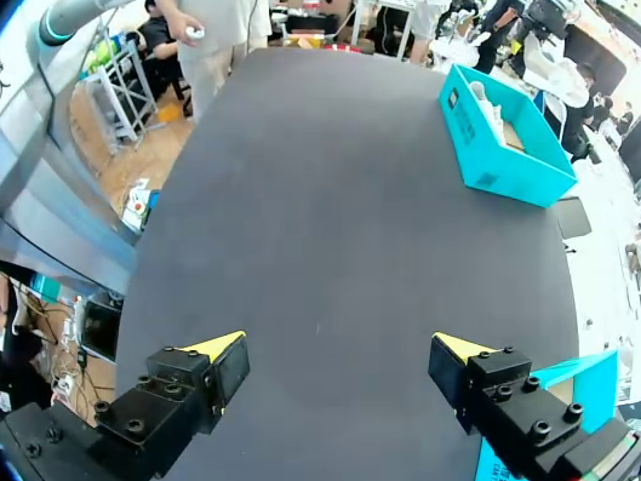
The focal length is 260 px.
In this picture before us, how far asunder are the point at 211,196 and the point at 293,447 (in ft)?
1.467

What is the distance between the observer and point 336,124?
1.789ft

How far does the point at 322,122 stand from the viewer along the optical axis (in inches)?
21.46

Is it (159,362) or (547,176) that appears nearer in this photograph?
(159,362)

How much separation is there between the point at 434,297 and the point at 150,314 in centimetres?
47.8

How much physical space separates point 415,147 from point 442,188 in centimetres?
12.2

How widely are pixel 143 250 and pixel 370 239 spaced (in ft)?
1.373

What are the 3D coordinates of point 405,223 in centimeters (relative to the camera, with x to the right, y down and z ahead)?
(15.2, -3.1, 44.1)

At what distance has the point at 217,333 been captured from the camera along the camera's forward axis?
347 mm

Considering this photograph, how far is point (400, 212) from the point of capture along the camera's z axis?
0.450m

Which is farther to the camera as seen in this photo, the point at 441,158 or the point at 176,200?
the point at 441,158

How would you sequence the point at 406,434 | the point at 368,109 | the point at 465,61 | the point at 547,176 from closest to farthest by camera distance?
the point at 406,434 → the point at 547,176 → the point at 368,109 → the point at 465,61

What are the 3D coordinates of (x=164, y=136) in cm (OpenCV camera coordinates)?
(-120.3, -78.8, 156.1)

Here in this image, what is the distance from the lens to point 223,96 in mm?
590

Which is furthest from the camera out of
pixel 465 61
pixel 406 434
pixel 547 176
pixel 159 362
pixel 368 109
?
pixel 465 61

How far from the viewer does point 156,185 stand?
1362mm

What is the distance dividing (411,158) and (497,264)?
0.954 feet

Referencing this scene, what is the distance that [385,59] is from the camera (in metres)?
0.735

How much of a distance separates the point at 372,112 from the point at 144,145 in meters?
1.814

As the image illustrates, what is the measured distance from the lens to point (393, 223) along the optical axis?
0.438 metres

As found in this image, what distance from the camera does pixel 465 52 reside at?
2211 millimetres

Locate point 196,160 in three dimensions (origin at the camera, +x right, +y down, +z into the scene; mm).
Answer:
(-269, -172, 486)

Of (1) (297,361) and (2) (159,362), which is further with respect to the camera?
(1) (297,361)
